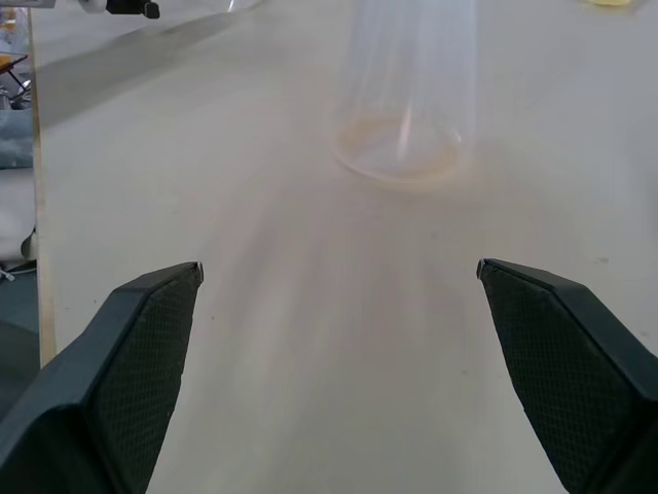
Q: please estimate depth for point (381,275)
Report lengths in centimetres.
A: 18.3 cm
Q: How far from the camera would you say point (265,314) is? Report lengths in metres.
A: 0.170 m
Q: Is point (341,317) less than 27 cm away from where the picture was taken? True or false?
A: true
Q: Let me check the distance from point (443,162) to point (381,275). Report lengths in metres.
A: 0.098 m
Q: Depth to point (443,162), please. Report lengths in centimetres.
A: 24.3 cm
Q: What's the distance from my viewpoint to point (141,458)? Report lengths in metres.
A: 0.066 m
